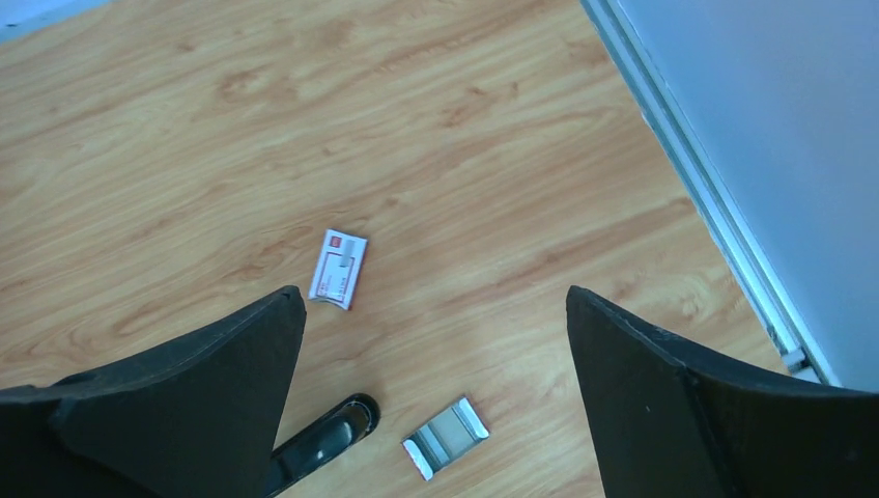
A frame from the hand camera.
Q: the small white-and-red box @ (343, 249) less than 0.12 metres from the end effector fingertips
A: Nope.
